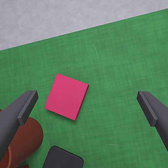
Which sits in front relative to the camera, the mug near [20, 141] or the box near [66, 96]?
The mug.
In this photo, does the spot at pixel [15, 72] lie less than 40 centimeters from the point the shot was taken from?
Yes.
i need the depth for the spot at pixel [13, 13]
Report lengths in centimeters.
Approx. 114.1 centimeters.
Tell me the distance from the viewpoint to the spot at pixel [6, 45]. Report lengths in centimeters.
Approx. 112.1 centimeters.
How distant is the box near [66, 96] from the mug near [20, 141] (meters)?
Approx. 0.104 meters.
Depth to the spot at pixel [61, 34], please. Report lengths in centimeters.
Approx. 106.6 centimeters.
